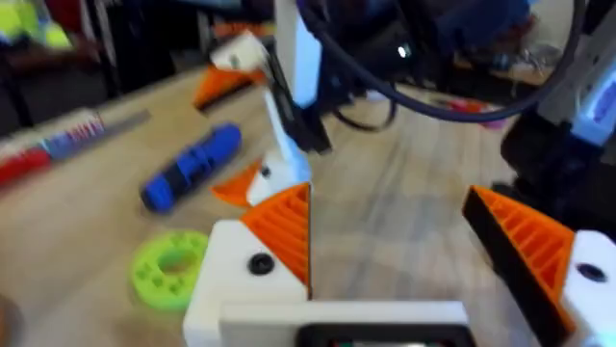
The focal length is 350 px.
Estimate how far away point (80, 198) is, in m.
0.458
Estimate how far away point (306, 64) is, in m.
0.273
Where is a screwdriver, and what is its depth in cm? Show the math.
Position in the image: (192, 163)
Edge pixels: (181, 153), (204, 181)
Size in pixels = √((204 - 181)² + (181 - 153)²) = 36 px
Actual size ≈ 4.8 cm
Depth = focal length × actual size / size in pixels = 350 × 4.8 / 36 = 46.7 cm
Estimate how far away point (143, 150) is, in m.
0.563
